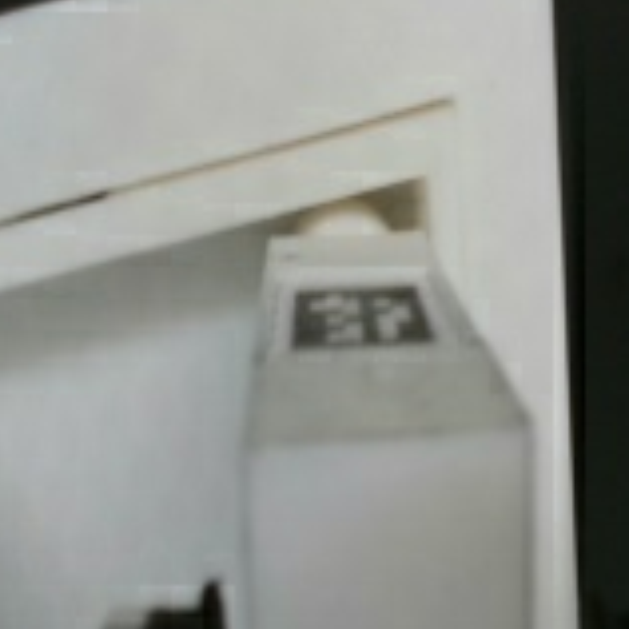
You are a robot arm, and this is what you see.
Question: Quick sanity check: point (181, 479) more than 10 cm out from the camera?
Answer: Yes

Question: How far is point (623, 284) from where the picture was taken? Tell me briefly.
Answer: Maybe 15.8 cm.

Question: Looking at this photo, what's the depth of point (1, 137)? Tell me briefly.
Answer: About 12.3 cm.

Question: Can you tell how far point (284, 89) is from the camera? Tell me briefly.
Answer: Close to 12.3 cm.

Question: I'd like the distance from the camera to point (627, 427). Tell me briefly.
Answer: It's 16.3 cm away.

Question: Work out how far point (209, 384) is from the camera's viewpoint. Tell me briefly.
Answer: Somewhere near 16.0 cm.

